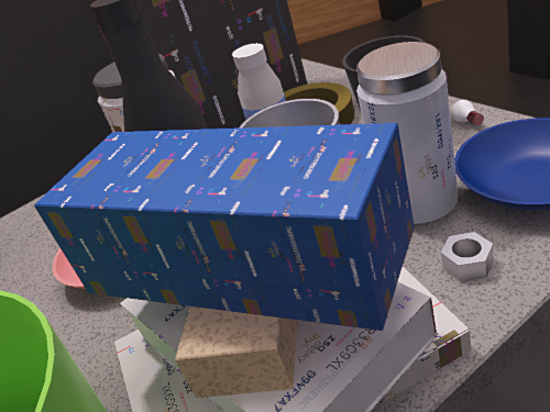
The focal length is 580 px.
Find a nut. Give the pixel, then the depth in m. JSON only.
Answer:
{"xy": [468, 248], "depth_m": 0.431}

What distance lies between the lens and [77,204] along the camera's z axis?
313mm

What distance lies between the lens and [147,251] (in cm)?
31.3

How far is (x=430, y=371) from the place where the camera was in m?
0.360

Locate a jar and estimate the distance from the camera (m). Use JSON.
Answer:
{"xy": [421, 119], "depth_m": 0.414}

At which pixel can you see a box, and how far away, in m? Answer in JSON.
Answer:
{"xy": [241, 220], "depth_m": 0.269}

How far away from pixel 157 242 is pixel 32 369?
16.7 cm

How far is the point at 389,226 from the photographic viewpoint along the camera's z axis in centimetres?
28.8

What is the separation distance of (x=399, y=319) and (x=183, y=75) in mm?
398

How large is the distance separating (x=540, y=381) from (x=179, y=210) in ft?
3.867

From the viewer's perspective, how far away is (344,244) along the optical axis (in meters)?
0.254

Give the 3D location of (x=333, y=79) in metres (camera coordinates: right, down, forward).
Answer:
(0.077, -0.165, 0.749)

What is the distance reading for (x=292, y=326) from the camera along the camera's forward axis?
1.088 ft

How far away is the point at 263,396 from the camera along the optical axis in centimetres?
31.3

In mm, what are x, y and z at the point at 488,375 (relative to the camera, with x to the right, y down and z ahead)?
(138, 109, 372)

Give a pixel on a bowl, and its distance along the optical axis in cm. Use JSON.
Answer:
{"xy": [538, 163], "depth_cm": 49.4}

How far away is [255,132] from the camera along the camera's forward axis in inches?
12.88

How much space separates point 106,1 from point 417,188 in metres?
0.264
